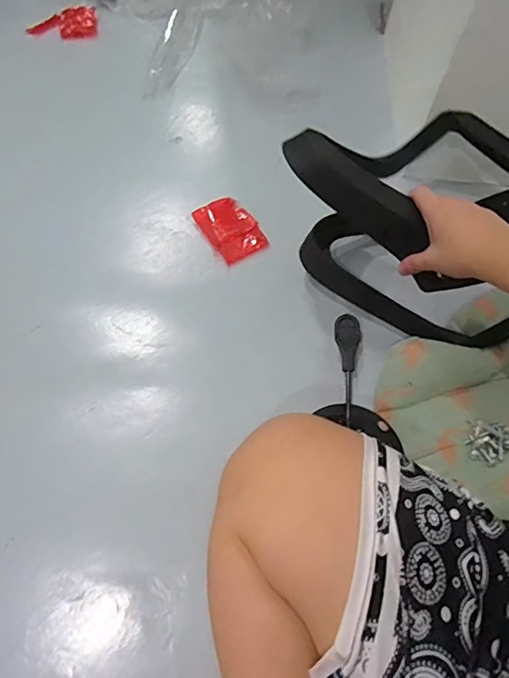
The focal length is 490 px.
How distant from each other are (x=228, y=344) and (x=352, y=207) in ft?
0.865

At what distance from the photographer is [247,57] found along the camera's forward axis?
0.900 m

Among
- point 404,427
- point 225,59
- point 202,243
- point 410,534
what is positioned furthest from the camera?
point 225,59

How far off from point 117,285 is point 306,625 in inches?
29.57

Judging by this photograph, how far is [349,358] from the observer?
58.5 centimetres

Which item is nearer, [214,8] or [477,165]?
[477,165]

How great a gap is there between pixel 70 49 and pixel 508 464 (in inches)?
39.75

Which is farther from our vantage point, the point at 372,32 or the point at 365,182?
the point at 372,32

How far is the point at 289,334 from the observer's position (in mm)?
654

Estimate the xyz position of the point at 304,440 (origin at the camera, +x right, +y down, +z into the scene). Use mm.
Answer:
(44, 88, 420)

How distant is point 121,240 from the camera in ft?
3.187

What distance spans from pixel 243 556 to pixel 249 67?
2.768ft

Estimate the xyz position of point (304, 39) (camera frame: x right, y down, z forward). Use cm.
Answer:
(9.5, -57.3, 93.1)

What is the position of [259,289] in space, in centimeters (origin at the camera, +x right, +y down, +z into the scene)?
(0.6, -6.9, 67.0)

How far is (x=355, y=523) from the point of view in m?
0.358

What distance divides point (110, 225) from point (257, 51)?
0.432 metres

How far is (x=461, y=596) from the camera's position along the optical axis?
1.101 feet

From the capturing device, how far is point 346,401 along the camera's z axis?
23.21 inches

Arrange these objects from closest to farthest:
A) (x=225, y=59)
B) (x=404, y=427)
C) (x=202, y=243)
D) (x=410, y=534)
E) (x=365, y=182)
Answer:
1. (x=410, y=534)
2. (x=365, y=182)
3. (x=404, y=427)
4. (x=202, y=243)
5. (x=225, y=59)

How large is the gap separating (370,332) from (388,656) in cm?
39.4

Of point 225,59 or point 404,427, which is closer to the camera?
point 404,427

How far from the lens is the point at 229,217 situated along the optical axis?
70.4 cm

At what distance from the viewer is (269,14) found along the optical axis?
0.930 m
